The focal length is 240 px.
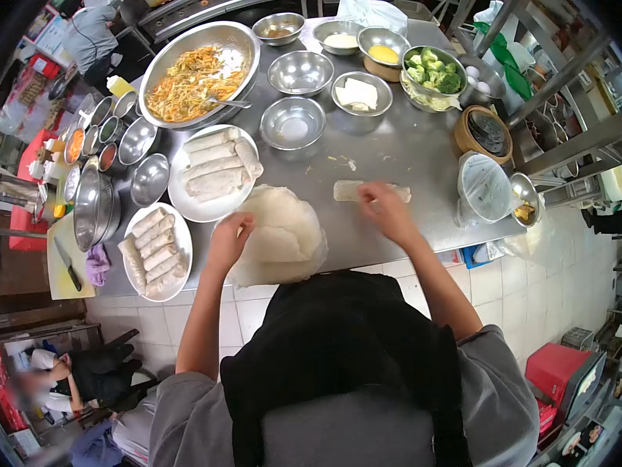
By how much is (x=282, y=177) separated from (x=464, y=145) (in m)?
0.491

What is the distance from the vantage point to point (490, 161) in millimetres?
470

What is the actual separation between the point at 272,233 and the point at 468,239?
49.1 cm

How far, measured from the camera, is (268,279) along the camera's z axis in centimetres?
54.0

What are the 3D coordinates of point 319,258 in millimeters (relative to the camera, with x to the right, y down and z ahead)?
(19, 55, 532)

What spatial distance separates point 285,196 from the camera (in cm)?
54.4

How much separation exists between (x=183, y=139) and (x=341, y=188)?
1.580 ft

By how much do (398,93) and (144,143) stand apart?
0.814m

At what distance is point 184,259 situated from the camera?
21.18 inches

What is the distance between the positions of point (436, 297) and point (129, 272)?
0.727 meters

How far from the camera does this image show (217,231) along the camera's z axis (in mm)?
417

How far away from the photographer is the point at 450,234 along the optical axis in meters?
0.517

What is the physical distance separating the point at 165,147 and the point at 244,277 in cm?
47.9

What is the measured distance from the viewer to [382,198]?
0.400m

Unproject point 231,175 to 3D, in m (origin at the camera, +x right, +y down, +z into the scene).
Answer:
(-0.176, -0.130, 0.503)

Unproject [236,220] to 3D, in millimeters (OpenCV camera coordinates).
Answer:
(-140, -25, 440)

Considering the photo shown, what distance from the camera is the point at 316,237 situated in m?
0.527

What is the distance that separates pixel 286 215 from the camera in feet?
1.780
